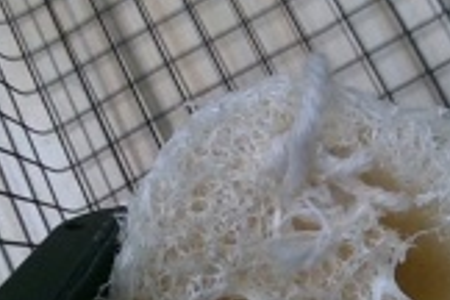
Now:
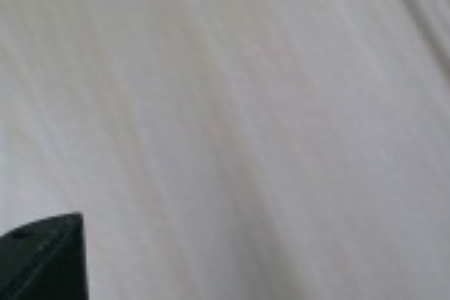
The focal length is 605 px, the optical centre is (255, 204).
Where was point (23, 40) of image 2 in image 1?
out of view
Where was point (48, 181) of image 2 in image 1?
out of view
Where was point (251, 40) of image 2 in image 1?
out of view
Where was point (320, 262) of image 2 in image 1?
out of view
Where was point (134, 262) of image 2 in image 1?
out of view
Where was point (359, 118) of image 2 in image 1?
out of view
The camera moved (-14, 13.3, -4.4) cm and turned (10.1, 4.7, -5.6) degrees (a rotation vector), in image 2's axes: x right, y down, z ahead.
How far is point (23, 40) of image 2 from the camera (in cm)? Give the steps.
Match in image 1: out of view, so can't triangulate
Depth by eye ~ 20.3 cm
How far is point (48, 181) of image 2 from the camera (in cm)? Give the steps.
Match in image 1: out of view, so can't triangulate
Depth by eye ~ 18.8 cm
